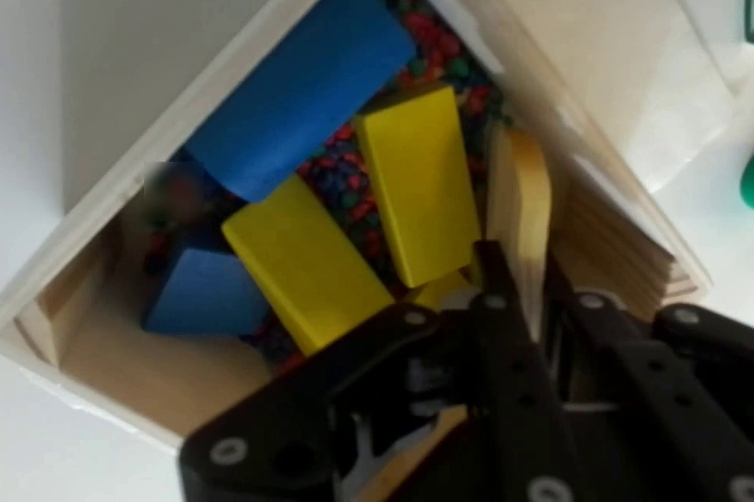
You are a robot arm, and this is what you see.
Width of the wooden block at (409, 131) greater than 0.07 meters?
no
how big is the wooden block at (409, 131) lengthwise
0.058 meters
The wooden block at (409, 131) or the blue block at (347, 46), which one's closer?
the blue block
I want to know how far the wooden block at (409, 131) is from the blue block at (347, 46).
0.033 meters
